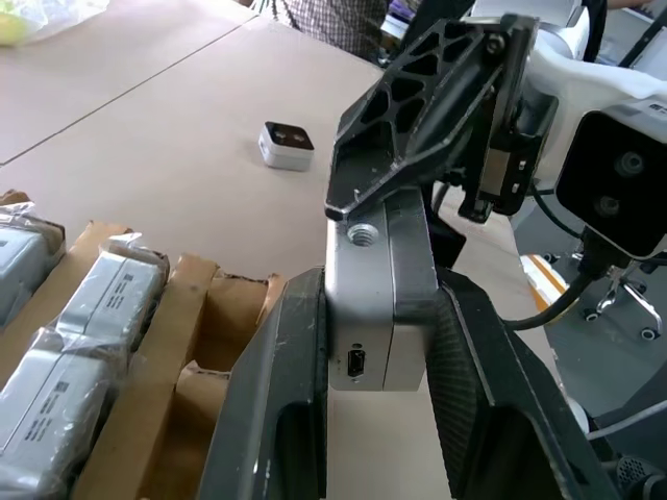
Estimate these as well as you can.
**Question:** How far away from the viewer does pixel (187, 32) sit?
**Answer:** Pixel (187, 32) sits 485 millimetres from the camera.

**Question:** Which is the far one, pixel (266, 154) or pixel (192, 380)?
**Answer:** Of the two, pixel (266, 154) and pixel (192, 380), the farther is pixel (266, 154).

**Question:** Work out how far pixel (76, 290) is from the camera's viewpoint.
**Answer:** The camera is separated from pixel (76, 290) by 148 millimetres.

